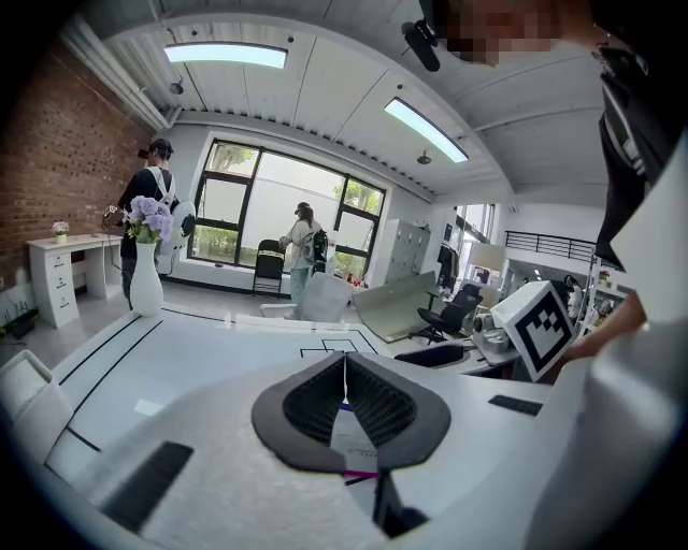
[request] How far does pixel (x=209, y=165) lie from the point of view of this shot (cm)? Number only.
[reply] 204.3
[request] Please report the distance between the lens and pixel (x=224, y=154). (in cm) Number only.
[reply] 209.7
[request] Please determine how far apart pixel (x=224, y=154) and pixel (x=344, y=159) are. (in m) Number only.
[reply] 2.183
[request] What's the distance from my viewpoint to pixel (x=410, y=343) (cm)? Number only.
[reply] 213.5
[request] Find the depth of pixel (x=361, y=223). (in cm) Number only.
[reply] 339.0
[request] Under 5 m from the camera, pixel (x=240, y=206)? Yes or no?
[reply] yes
